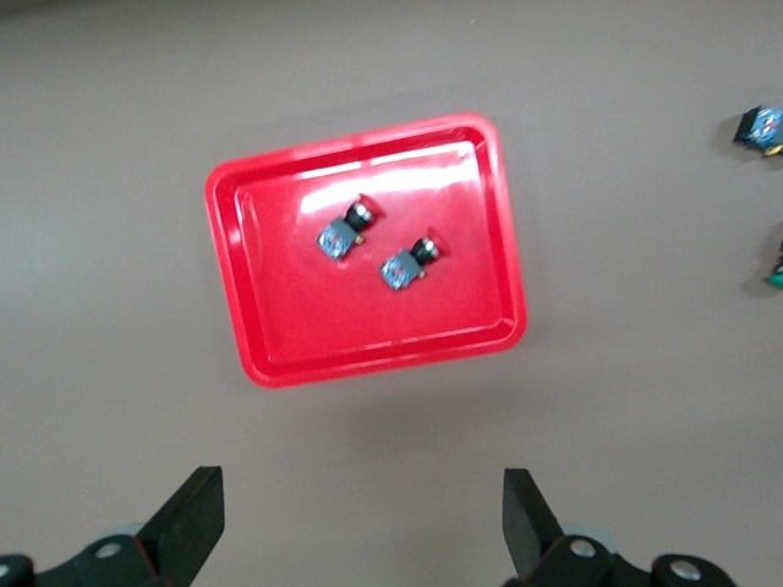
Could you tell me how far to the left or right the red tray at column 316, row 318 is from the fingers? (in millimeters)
85 left

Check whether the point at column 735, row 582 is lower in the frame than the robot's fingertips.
yes

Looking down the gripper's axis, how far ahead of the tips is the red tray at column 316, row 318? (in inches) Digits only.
16.0

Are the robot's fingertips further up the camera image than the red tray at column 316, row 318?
no

